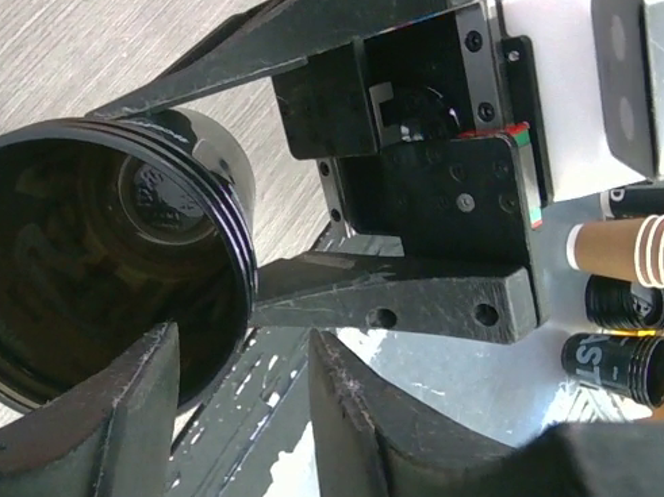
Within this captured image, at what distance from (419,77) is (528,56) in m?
0.04

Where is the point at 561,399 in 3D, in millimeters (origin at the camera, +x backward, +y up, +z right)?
(-850, -209, 313)

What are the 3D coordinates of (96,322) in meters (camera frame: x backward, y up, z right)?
(-0.184, -0.024, -0.078)

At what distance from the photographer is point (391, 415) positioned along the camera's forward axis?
3.37 inches

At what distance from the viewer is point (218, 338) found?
16.7cm

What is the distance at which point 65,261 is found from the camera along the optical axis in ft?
0.61

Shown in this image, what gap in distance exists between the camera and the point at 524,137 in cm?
17.5

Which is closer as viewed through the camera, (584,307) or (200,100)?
(200,100)

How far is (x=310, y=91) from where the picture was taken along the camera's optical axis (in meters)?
0.22

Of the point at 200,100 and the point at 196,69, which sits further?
the point at 200,100

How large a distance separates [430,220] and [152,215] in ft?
0.32

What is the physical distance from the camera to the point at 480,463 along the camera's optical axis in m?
0.04

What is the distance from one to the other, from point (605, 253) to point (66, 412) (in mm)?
816

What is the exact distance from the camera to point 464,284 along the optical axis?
181 mm

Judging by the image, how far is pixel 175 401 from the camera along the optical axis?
13.2 cm

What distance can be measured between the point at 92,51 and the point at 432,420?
38.7 cm

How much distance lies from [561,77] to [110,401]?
0.468ft

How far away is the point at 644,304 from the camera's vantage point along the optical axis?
2.819 feet

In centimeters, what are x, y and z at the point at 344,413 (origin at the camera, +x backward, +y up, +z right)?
(-8.8, -2.5, 0.2)

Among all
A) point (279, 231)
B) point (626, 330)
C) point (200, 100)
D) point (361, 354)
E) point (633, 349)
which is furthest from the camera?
point (626, 330)

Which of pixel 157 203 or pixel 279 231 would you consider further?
pixel 279 231

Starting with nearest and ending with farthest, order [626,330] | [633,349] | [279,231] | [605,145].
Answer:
1. [605,145]
2. [279,231]
3. [633,349]
4. [626,330]

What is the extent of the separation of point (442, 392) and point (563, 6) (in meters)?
0.56
